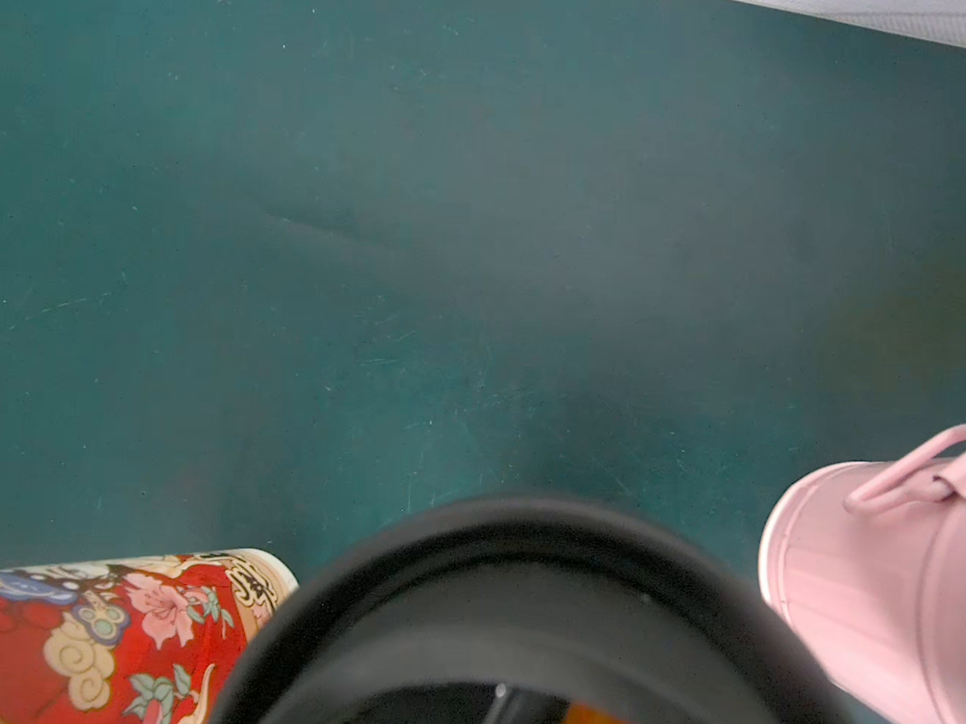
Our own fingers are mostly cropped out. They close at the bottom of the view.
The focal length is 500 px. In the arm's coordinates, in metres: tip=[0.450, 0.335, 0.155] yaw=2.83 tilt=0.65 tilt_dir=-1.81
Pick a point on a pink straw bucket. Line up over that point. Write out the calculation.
Pink straw bucket: at (882, 538)
Where the gripper would land: (523, 599)
Gap right in the picture ≈ 0.112 m
Gap up in the picture ≈ 0.029 m
Picture right, in the arm's axes = (cos(yaw), sin(yaw)) = (cos(2.83), sin(2.83)) = (-0.952, 0.307)
Picture up, in the arm's axes = (-sin(yaw), cos(yaw)) = (-0.307, -0.952)
Move = gap right × picture right + gap up × picture up = 0.112 × (-0.952, 0.307) + 0.029 × (-0.307, -0.952) = (-0.116, 0.007) m
Goal = tip + move = (0.450, 0.335) + (-0.116, 0.007) = (0.334, 0.342) m
Distance to move = √((-0.116)² + 0.007²) = 0.116 m
Lined up to begin with (within 0.02 m)? 0.116 ≥ 0.02, so no
